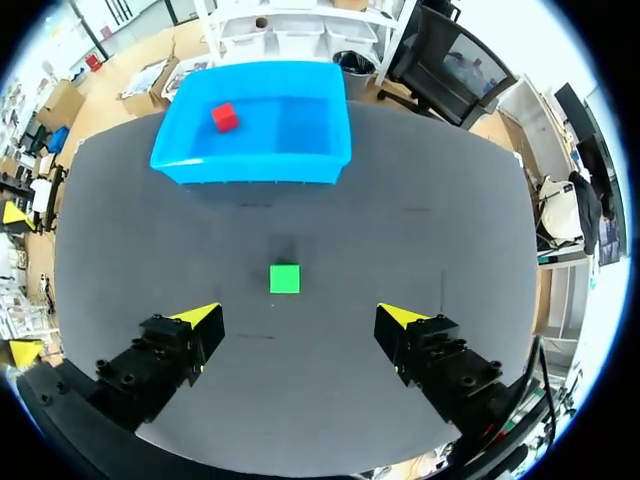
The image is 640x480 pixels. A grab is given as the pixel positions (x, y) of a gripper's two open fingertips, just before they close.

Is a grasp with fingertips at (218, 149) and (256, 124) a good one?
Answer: No

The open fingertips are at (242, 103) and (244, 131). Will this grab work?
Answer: No

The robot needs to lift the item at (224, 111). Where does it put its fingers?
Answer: [[211, 129], [243, 114]]

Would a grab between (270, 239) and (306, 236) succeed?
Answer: No

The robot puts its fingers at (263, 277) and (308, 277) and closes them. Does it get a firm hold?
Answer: Yes

